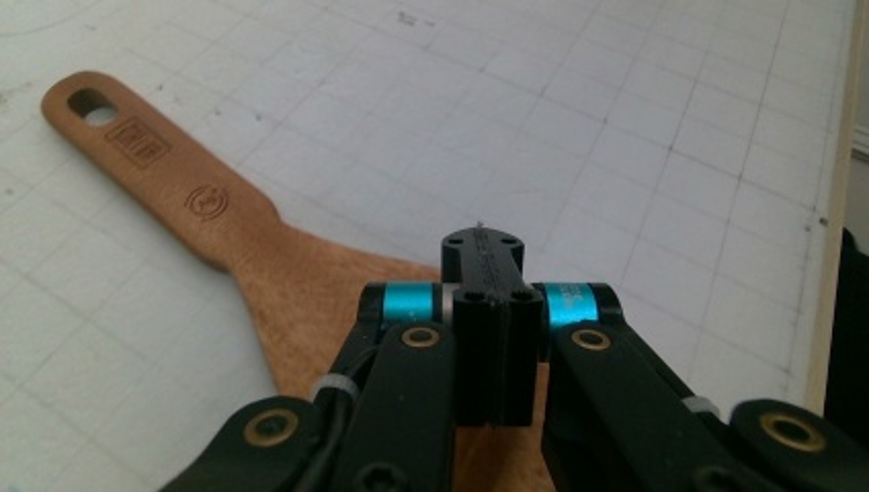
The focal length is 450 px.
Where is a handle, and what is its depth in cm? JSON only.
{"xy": [205, 203], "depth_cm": 12.7}
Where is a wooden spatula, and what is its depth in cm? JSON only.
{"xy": [302, 275], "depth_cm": 10.4}
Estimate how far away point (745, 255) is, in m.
0.131
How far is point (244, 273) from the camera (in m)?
0.113
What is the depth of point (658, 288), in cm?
12.4
